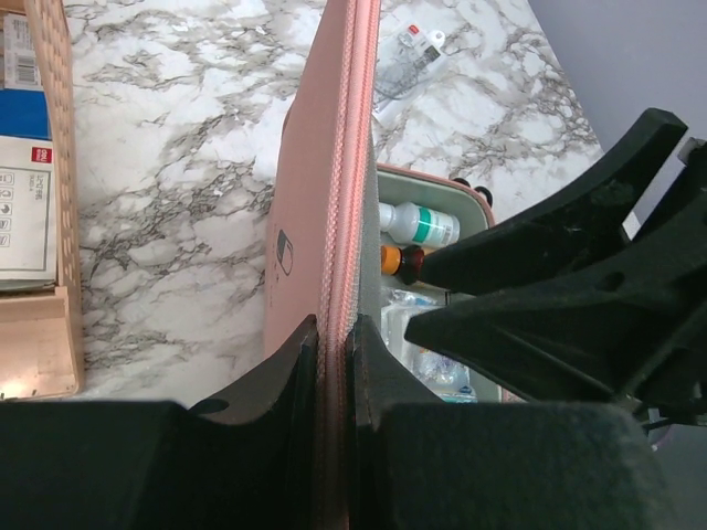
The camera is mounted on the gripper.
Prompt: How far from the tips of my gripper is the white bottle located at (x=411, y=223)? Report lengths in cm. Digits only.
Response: 32.1

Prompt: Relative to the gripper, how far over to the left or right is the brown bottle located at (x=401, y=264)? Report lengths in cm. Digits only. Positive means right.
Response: 5.5

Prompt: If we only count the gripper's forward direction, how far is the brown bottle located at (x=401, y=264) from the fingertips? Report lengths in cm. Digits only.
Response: 21.4

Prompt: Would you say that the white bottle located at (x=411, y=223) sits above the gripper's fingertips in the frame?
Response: yes

